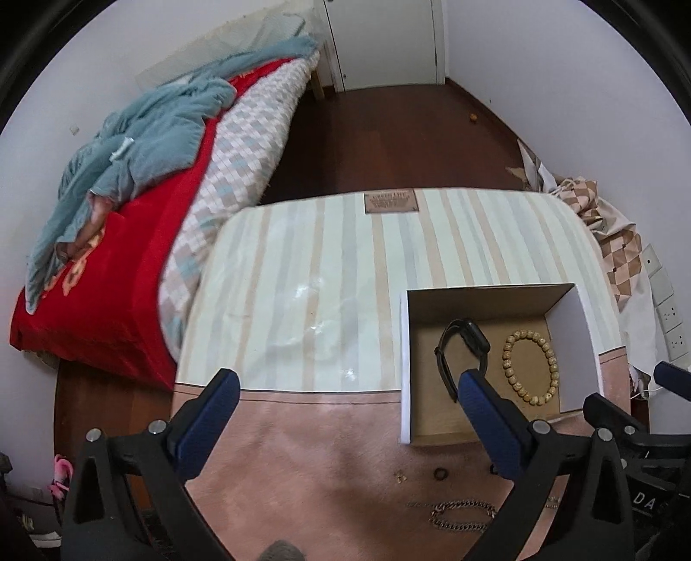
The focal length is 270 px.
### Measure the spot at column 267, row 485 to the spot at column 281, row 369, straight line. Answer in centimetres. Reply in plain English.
The Euclidean distance from the spot at column 267, row 485 to the spot at column 281, row 369 measures 13.0 cm.

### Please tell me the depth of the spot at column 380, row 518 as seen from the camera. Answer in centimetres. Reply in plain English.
The depth of the spot at column 380, row 518 is 18.1 cm.

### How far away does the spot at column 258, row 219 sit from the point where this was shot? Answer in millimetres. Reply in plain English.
The estimated depth of the spot at column 258, row 219 from the camera is 383 mm.

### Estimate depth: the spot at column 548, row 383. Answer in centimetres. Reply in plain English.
The spot at column 548, row 383 lies at roughly 20.9 cm from the camera.

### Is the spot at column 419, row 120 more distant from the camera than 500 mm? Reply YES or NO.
YES

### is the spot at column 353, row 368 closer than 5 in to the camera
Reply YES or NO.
NO

